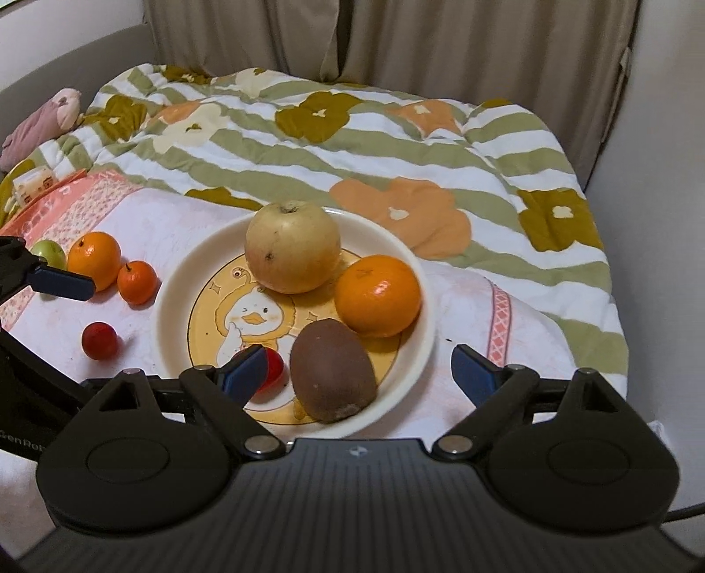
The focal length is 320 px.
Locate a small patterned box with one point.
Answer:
(32,183)

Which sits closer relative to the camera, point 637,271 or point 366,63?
point 637,271

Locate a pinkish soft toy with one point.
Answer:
(42, 120)

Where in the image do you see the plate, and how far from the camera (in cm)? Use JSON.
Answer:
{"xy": [422, 352], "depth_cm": 19.5}

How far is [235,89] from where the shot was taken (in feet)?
3.696

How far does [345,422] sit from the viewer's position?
168 millimetres

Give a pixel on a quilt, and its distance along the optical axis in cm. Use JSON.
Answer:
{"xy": [352, 146], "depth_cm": 74.7}

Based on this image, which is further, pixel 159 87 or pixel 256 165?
pixel 159 87

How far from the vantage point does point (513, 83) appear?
0.966m

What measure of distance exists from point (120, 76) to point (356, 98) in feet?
3.532

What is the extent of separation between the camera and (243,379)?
10.6 centimetres

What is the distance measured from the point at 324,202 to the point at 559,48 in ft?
3.362

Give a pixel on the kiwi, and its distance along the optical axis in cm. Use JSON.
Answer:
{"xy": [333, 370], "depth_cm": 17.5}

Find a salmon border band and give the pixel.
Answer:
(57, 205)

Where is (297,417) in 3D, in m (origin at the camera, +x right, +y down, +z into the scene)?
(-0.037, 0.092, 0.189)

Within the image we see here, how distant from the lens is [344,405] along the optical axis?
0.559 feet

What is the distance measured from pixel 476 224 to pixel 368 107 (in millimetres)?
457

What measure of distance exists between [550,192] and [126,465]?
2.768 feet

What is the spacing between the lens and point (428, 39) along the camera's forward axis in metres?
0.957

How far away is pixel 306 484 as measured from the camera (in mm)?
47

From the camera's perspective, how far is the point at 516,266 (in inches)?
20.52

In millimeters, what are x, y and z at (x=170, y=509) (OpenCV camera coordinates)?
(-29, 37, 35)

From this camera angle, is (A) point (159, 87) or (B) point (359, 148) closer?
(B) point (359, 148)
